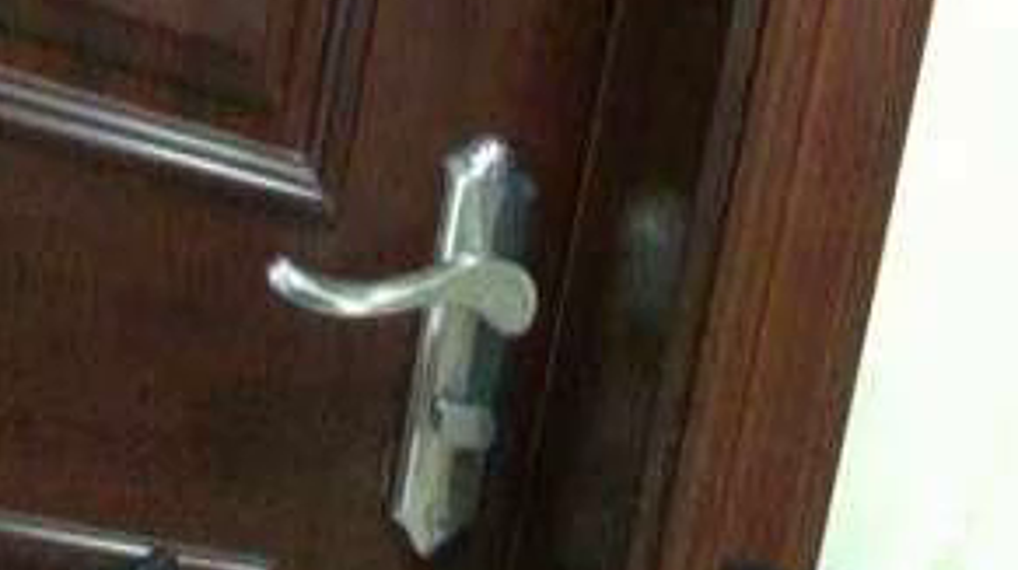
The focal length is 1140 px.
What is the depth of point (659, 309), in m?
0.49
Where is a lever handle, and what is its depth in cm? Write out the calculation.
Location: (491, 285)
Opposite edges: (281, 295), (536, 295)
Size in pixels = 536 − 281 = 255 px
Physical size ≈ 11.5 cm
Distance from the camera = focal length × physical size ÷ size in pixels = 1140 × 11.5 ÷ 255 = 51.4 cm
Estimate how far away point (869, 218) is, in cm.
46.1
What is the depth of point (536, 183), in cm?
55.5
